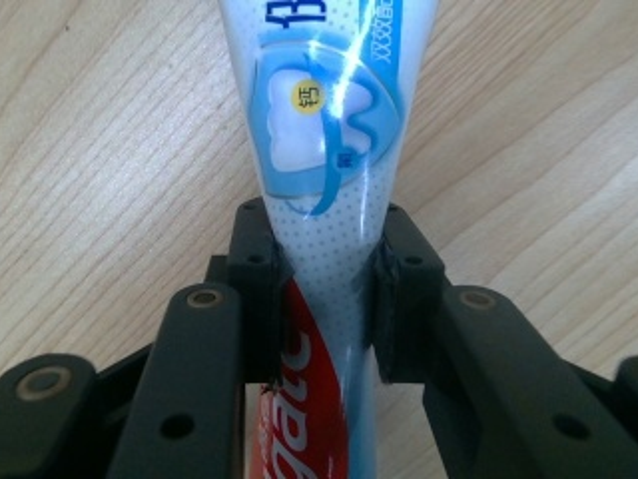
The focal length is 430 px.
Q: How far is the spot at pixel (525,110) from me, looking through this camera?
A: 0.115 metres
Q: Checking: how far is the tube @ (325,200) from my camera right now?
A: 0.074 metres
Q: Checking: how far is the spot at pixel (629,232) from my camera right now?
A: 0.125 metres
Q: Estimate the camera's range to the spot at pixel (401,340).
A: 0.078 metres
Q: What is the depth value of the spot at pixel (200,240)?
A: 0.117 metres
